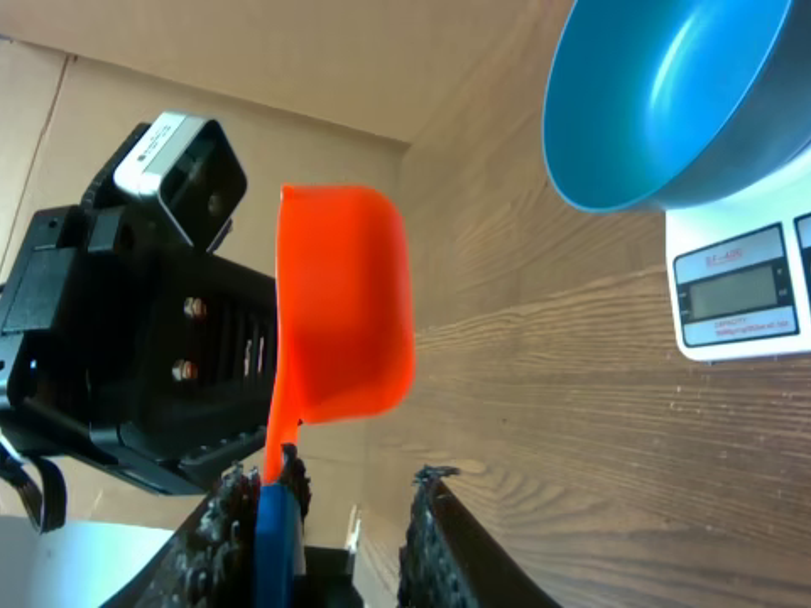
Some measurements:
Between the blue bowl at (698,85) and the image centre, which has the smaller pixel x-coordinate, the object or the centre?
the centre

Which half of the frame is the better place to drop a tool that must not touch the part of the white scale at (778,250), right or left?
left

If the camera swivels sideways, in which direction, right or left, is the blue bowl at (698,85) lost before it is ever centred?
left

